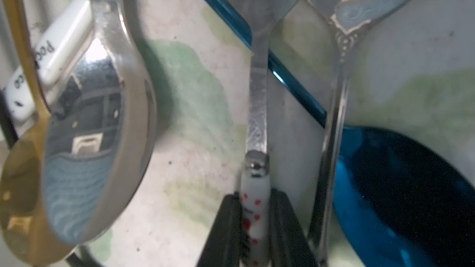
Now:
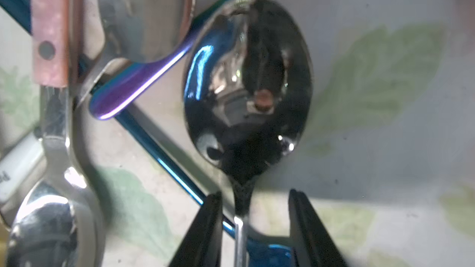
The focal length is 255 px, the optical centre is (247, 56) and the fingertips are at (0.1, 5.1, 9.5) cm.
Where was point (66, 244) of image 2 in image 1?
[115, 97]
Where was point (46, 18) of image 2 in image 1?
out of view
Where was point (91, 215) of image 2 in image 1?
[141, 77]
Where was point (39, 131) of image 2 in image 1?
out of view
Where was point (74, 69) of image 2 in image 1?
out of view
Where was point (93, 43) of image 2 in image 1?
out of view
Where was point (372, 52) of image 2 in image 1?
out of view
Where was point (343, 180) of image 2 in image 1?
[461, 33]
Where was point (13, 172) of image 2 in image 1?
[58, 42]
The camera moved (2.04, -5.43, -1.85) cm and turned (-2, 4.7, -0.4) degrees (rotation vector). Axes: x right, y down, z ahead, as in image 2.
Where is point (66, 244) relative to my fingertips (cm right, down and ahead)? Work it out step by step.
Same point in image 1: (115, 97)
Lens distortion: small
With the camera's turn undone = (115, 97) rotated by (2, -4.7, 0.4) degrees = (88, 89)
Parallax in y = 89 − 244 = -155 px
Pixels from centre = 89 − 56 = 33 px
Depth = (focal length × move down − pixels from centre × move ahead) / parallax = (255 × (-5.43) − 33 × (-1.85)) / (-155) = (-1384.65 − (-61.05)) / (-155) = -1323.6 / (-155) = 8.5 cm
Right of the camera ≈ -6.1 cm
Down from the camera ≈ 5.9 cm
From the fingertips = (right, down, depth) − fingertips = (-6.1, 5.9, 8.5) − (0.1, 5.1, 9.5) = (-6.2, 0.8, -1.0) cm
Between the fingers? no
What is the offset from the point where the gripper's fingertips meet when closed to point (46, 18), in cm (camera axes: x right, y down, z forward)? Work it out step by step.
Same point in image 1: out of view, so can't triangulate
Estimated depth ≈ 9.1 cm
Right of the camera = (x − centre x) × depth / focal length = (46 − 247) × 9.1 / 255 = -7.2 cm
Down from the camera = (y − centre y) × depth / focal length = (18 − 56) × 9.1 / 255 = -1.4 cm
From the fingertips = (right, down, depth) − fingertips = (-7.2, -1.4, 9.1) − (0.1, 5.1, 9.5) = (-7.3, -6.5, -0.4) cm
Between the fingers? no
